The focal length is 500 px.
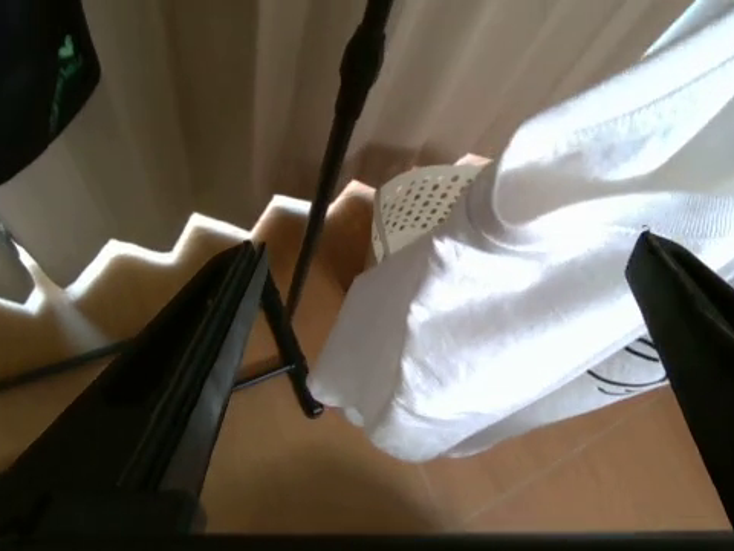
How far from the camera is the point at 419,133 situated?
1100mm

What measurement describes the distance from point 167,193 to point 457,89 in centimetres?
60.0

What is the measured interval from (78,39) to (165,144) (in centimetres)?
33.2

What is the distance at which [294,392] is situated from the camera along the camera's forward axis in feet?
3.60

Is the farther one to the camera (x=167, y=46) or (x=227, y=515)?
(x=227, y=515)

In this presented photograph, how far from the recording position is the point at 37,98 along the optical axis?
0.49m

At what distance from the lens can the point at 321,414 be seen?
1.09m

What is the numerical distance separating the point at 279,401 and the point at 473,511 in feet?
1.63

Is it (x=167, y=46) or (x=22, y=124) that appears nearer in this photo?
(x=22, y=124)

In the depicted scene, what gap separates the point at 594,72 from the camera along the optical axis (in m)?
1.14

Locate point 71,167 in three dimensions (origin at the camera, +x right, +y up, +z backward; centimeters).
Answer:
(-45.2, 16.6, -79.2)

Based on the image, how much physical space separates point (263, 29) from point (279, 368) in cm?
66.6

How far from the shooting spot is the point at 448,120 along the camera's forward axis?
43.03 inches

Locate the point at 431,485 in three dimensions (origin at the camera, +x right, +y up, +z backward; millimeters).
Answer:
(145, -466, -1079)

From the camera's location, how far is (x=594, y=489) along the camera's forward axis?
115.5cm

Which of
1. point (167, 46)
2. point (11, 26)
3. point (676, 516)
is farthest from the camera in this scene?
point (676, 516)

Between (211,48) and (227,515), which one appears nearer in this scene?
(211,48)

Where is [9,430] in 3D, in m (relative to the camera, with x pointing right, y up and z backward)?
(-0.630, -0.276, -0.922)

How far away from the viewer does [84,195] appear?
2.837 ft

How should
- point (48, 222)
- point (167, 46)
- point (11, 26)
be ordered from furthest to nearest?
point (48, 222), point (167, 46), point (11, 26)

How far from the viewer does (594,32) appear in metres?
0.98

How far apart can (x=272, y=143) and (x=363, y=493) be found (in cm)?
73.8

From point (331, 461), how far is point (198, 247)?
563 millimetres
